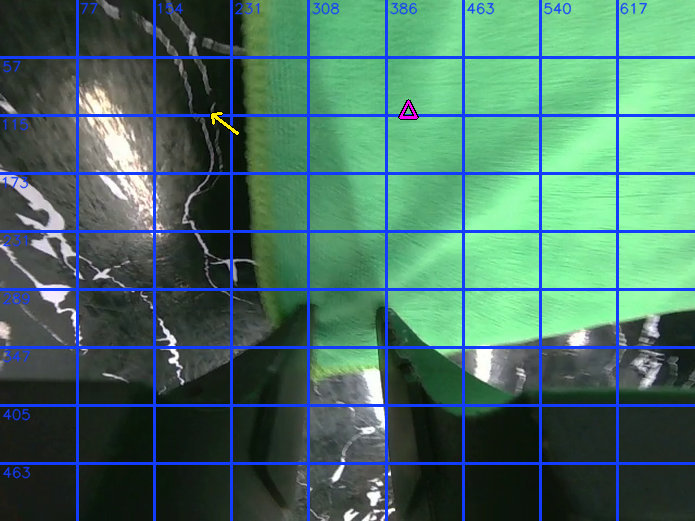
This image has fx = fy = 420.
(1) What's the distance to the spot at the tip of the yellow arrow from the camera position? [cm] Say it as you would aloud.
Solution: Eleven centimetres
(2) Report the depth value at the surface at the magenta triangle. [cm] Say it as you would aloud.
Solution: Twelve centimetres
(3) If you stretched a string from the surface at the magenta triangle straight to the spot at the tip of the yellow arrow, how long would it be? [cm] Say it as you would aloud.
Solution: Five centimetres
